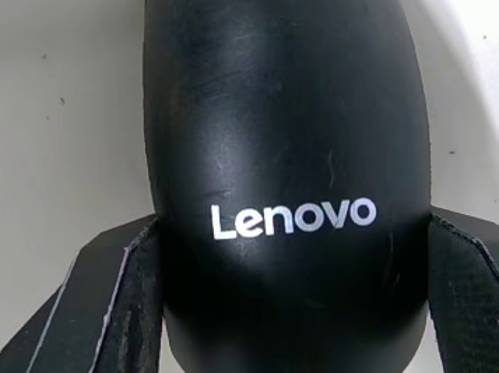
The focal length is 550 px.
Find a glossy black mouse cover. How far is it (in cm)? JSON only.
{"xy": [284, 104], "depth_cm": 8.8}
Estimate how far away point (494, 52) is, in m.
0.143
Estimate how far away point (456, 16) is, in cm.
14.5
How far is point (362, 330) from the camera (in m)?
0.084
